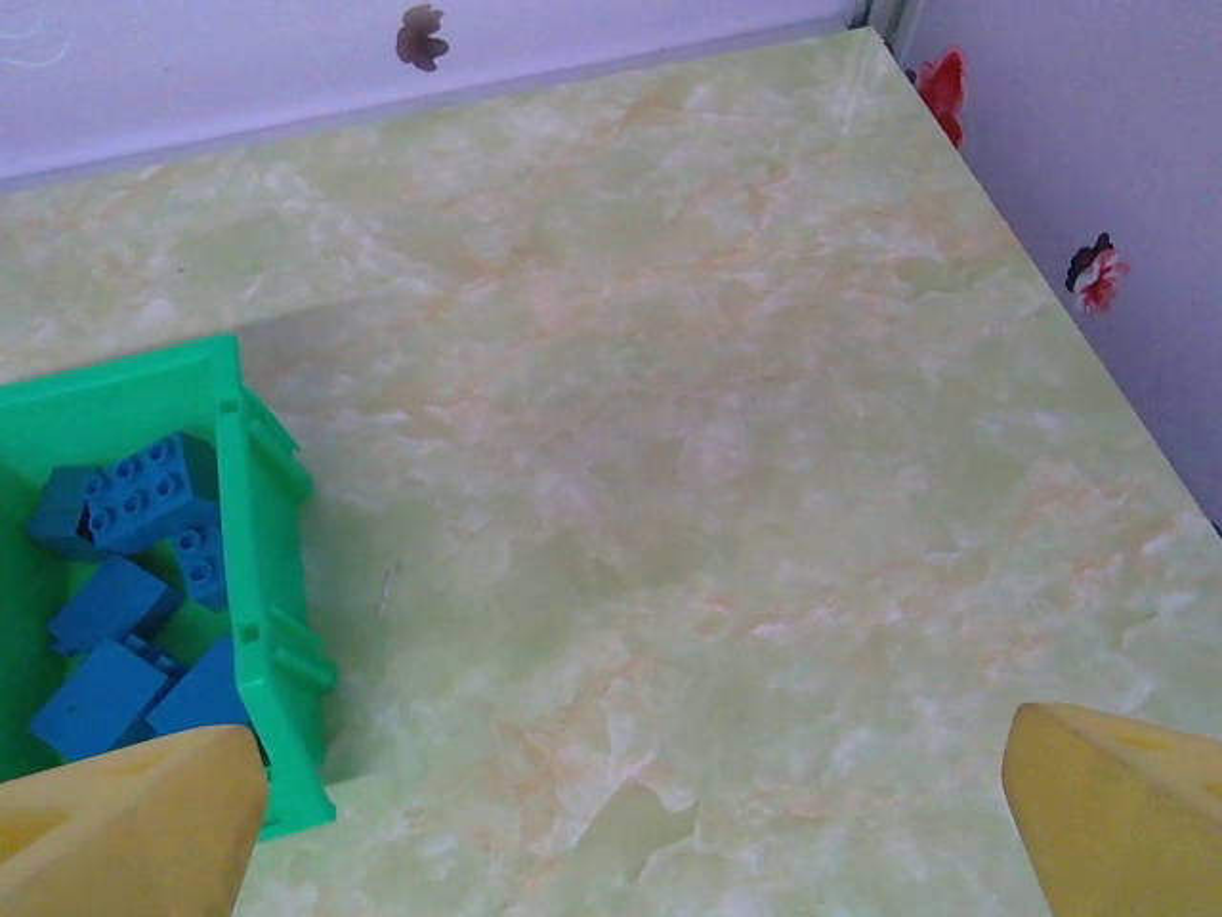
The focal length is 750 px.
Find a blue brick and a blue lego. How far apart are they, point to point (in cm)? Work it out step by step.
Blue brick: pixel (96, 711), depth ≈ 26.7 cm
Blue lego: pixel (163, 491), depth ≈ 29.4 cm
Difference across the image ≈ 7.9 cm
Depth difference = 29.4 − 26.7 = 2.7 cm
Distance = √(difference across the image² + depth difference²) = √(7.9² + 2.7²) = 8.3 cm
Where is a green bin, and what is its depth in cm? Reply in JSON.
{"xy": [90, 415], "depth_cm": 29.1}
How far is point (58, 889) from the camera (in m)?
0.063
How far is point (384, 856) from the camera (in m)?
0.277
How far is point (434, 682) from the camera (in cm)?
30.6
